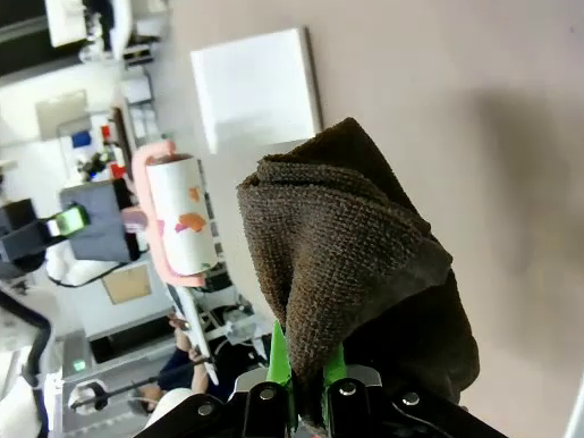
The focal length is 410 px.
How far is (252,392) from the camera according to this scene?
9.5cm

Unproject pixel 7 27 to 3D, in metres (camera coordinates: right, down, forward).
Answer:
(-3.583, -2.419, 3.934)

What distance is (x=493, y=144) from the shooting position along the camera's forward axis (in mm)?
224

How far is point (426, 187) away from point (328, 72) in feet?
0.47

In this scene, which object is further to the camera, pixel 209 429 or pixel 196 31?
pixel 196 31

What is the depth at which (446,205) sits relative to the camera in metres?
0.27

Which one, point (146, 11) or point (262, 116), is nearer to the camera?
point (262, 116)

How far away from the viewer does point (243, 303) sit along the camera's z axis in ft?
8.43

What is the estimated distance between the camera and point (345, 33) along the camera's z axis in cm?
31.6

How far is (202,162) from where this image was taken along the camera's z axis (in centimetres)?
83.1

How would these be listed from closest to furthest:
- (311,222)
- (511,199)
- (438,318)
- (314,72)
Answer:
(311,222) → (438,318) → (511,199) → (314,72)

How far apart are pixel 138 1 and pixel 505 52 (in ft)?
4.94

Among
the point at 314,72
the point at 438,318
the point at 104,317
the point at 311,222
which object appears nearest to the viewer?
the point at 311,222

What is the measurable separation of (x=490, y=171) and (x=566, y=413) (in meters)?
0.17

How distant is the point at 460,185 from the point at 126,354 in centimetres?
625.8

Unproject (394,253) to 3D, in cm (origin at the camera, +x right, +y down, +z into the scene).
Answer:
(2.8, 0.9, 11.0)

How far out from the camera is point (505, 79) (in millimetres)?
202

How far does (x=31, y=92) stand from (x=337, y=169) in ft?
18.95

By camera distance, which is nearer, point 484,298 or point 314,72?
point 484,298

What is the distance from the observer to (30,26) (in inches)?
161.49

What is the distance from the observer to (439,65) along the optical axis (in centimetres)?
24.3

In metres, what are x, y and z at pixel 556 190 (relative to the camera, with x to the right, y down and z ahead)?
(0.143, -0.016, 0.193)

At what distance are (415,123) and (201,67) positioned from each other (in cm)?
23.0
